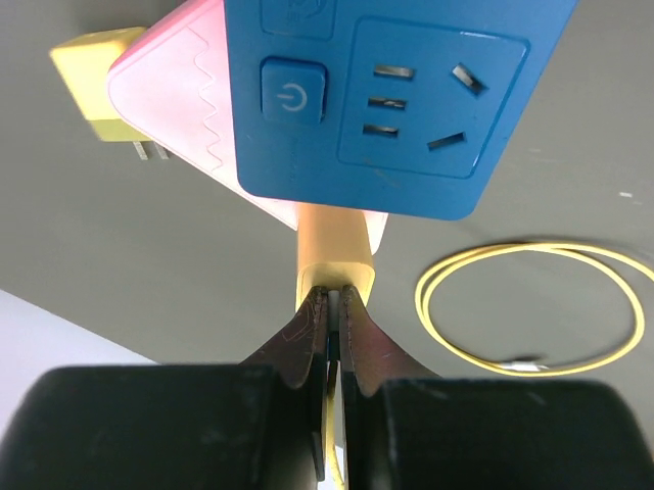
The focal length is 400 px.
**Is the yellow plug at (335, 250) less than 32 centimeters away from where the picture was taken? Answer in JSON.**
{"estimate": true}

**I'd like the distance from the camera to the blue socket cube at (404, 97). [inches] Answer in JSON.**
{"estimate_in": 3.0}

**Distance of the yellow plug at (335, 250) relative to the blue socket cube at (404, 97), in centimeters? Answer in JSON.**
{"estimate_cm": 7.3}

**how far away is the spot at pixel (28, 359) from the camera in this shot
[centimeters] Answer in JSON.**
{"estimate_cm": 47.0}

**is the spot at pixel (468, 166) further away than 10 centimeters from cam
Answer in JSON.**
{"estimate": false}

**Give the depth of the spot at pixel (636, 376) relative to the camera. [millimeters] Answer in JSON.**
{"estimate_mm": 253}

